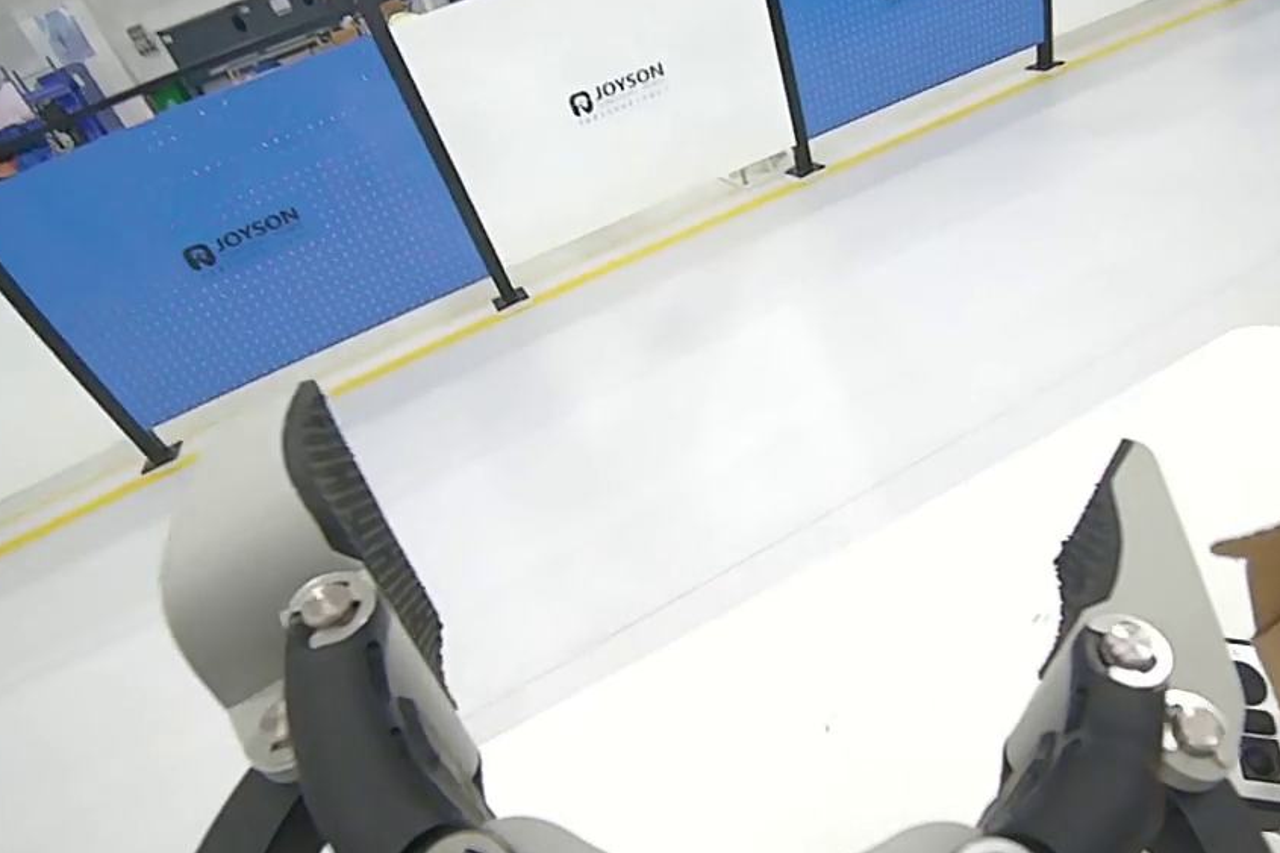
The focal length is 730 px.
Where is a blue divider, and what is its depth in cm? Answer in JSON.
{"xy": [277, 214], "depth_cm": 247.8}
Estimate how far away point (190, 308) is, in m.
2.48
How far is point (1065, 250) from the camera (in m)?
2.22
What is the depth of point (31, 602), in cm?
216.7
